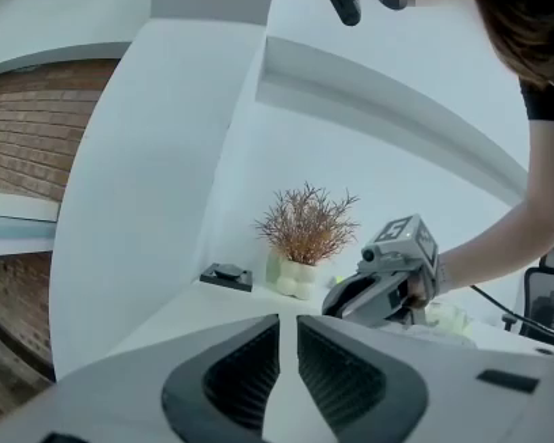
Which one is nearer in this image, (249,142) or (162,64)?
(162,64)

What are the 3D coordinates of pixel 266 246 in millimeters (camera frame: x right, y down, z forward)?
(-32, 79, 640)

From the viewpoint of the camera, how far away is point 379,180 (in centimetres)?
68.5

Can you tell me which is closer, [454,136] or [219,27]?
[219,27]

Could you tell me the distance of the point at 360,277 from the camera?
257 mm

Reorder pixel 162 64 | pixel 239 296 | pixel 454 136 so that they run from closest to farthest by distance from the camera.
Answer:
pixel 239 296 < pixel 162 64 < pixel 454 136

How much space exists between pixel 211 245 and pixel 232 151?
0.869ft

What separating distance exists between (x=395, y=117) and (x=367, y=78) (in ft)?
0.745

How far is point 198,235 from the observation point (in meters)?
0.420

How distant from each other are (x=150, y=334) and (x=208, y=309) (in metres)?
0.117

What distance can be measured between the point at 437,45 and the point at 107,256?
1390 millimetres

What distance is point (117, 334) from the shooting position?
0.386 metres

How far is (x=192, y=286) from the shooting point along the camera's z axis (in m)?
0.378

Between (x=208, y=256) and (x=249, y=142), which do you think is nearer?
(x=208, y=256)

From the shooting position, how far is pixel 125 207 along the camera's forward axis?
0.408 m

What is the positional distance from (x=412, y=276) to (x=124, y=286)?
1.775 feet

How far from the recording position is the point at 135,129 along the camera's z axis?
41.9 cm

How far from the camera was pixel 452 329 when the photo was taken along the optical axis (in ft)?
1.054

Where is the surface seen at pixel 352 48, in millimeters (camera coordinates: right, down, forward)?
(240, -566, 519)

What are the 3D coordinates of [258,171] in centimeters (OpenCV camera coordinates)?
(-5.9, -15.8, 64.3)

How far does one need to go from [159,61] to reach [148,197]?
38.4 cm

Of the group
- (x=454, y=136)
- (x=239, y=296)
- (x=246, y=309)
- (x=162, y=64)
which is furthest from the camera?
(x=454, y=136)

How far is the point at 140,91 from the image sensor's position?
1.394 ft
